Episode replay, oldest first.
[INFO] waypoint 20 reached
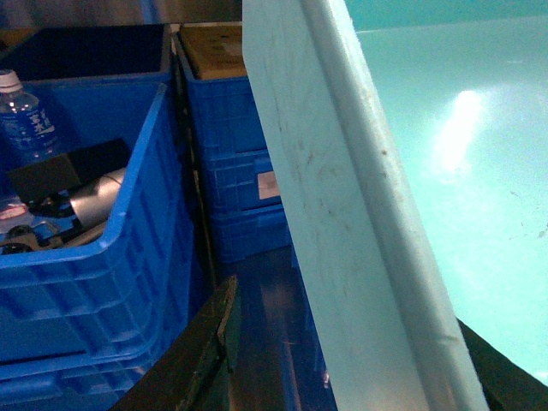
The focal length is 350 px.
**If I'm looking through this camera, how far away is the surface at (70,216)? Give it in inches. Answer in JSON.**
{"estimate_in": 22.3}

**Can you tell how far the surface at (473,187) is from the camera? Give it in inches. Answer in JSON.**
{"estimate_in": 6.9}

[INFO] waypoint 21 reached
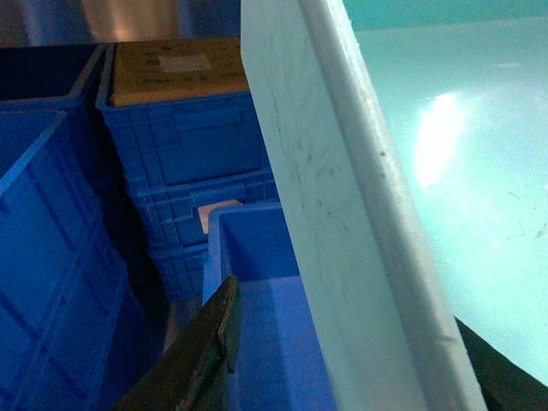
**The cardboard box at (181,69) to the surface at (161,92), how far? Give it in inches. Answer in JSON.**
{"estimate_in": 5.2}

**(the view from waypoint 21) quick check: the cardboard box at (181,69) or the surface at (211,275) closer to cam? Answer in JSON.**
{"estimate": "surface at (211,275)"}

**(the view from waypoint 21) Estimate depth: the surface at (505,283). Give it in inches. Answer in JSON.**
{"estimate_in": 6.4}

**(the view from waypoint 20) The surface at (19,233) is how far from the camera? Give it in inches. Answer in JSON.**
{"estimate_in": 20.3}

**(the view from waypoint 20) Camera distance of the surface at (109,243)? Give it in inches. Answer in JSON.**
{"estimate_in": 11.6}

